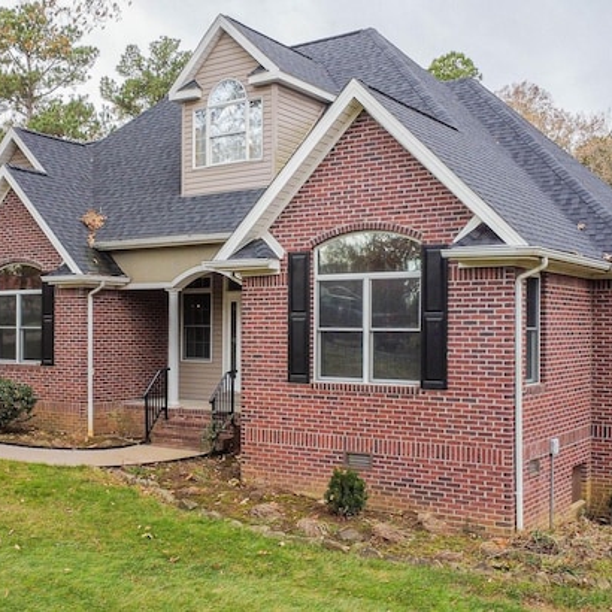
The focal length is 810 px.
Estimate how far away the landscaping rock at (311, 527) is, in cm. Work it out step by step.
Edge pixels: (295, 527), (327, 529)
Actual size ≈ 34.8 cm
Size in pixels = √((327 - 295)² + (529 - 527)²) = 32 px
Distance = focal length · actual size / size in pixels = 810 · 34.8 / 32 = 880.9 cm
